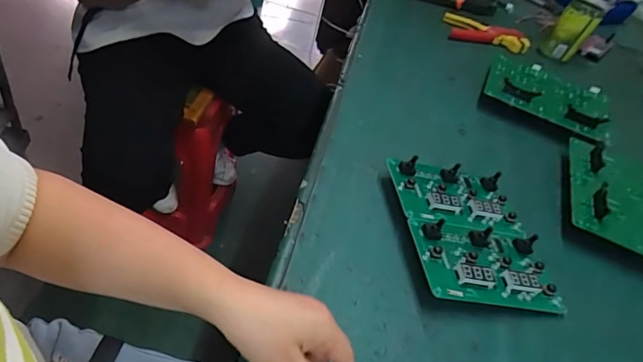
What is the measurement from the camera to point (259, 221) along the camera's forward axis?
151.5cm

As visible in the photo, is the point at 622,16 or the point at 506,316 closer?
the point at 506,316

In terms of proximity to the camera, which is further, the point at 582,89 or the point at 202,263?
the point at 582,89

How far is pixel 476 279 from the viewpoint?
0.501 m

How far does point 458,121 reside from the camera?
2.473 feet

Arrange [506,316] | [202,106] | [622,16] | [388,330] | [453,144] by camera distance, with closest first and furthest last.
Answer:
[388,330] < [506,316] < [453,144] < [202,106] < [622,16]

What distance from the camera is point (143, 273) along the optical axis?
12.50 inches

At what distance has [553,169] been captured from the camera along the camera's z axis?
2.383ft

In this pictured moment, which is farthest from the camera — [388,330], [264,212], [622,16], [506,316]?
[264,212]

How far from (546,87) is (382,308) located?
56.1 cm

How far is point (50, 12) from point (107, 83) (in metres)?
1.406

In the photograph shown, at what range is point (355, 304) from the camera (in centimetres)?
46.6

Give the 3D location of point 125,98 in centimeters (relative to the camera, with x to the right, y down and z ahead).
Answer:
(-44.6, -18.9, 95.7)

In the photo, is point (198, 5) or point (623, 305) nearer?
point (623, 305)

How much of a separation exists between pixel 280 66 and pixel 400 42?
283 mm

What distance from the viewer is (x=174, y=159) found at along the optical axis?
102.8 centimetres

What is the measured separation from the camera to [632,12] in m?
1.220

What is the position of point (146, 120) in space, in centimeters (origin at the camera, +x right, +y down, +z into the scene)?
(-40.6, -14.1, 98.5)

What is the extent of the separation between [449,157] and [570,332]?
0.277 metres

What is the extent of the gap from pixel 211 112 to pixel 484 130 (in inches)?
22.60

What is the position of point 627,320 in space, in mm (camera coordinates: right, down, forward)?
(326, 153, 551)

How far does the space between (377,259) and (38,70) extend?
5.170ft

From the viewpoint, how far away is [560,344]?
0.506 meters
